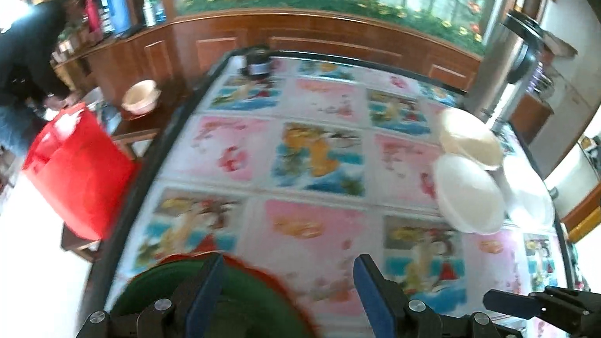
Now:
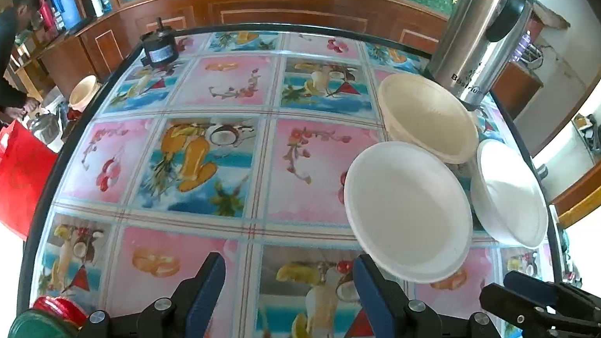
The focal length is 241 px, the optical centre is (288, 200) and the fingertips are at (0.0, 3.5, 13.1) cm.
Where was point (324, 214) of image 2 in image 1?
[416, 199]
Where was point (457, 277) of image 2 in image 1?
[496, 246]
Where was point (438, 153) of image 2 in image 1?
[481, 164]
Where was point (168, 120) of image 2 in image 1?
[286, 123]
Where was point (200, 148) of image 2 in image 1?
[322, 147]
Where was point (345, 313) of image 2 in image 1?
[436, 263]
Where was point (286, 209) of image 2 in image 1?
[393, 194]
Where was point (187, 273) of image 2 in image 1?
[330, 236]
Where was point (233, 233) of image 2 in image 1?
[361, 207]
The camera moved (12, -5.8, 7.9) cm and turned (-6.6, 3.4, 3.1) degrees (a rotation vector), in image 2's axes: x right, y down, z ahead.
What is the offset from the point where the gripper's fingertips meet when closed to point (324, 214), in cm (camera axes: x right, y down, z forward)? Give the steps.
In image 1: (416, 199)
Lens distortion: too large to triangulate
Depth ≈ 22.1 cm
Right of the camera = (x - centre x) · depth / focal length = (324 - 288) · 22.1 / 241 = 3.3 cm
Down from the camera = (y - centre y) · depth / focal length = (214 - 200) · 22.1 / 241 = 1.3 cm
From the fingertips = (right, down, depth) - fingertips = (3.3, 1.3, 22.1) - (0.0, 3.5, 13.1) = (3.3, -2.2, 9.0) cm
Is that point where the fingertips would close? no
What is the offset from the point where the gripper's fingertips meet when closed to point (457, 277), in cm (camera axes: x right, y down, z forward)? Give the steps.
In image 1: (496, 246)
Lens distortion: large, but it mostly cancels out here
Corrected for the turn = (496, 246) rotated by (6.6, -3.4, -3.1) degrees = (471, 206)
Parallax in y = 206 - 277 = -71 px
Pixels from centre = 206 - 200 = 6 px
Depth = (focal length · move down - pixels from centre · move ahead) / parallax = (241 · (-5.8) - 6 · 7.9) / (-71) = (-1397.8 - 47.4) / (-71) = -1445.2 / (-71) = 20.4 cm
Right of the camera ≈ 18.3 cm
Down from the camera ≈ 8.3 cm
From the fingertips = (right, down, depth) - fingertips = (18.3, 8.3, 20.4) - (0.0, 3.5, 13.1) = (18.3, 4.8, 7.3) cm
Is that point where the fingertips would close? no
